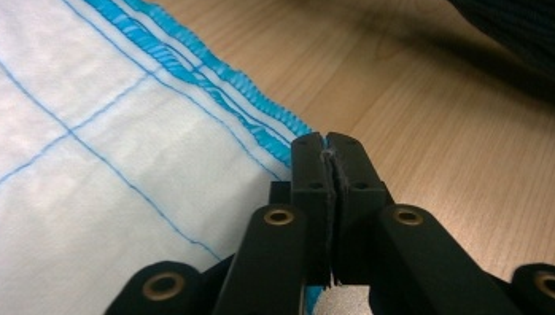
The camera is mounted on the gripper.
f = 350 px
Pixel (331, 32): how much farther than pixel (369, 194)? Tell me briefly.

Looks like 0.086 m.

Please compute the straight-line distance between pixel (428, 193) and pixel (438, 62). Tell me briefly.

0.070 m or so.

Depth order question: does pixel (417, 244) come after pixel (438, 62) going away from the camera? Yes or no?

No

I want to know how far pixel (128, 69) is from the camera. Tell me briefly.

0.139 m or so.

